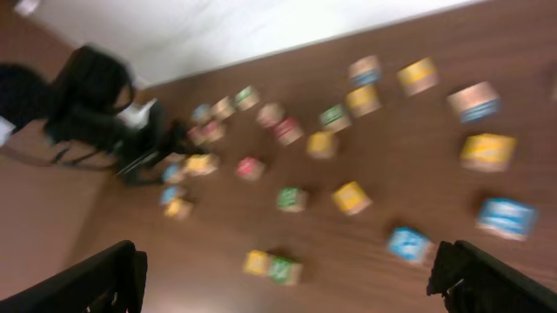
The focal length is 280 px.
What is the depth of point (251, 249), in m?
0.484
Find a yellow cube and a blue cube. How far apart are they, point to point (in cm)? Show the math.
Yellow cube: pixel (352, 201), depth ≈ 39.2 cm
Blue cube: pixel (409, 243), depth ≈ 32.9 cm
Offset across the image ≈ 6.3 cm
Depth offset = 39.2 - 32.9 = 6.3 cm
Distance = √(offset across the image² + depth offset²) = √(6.3² + 6.3²) = 8.9 cm
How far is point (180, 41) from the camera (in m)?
0.756
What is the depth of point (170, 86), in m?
0.956
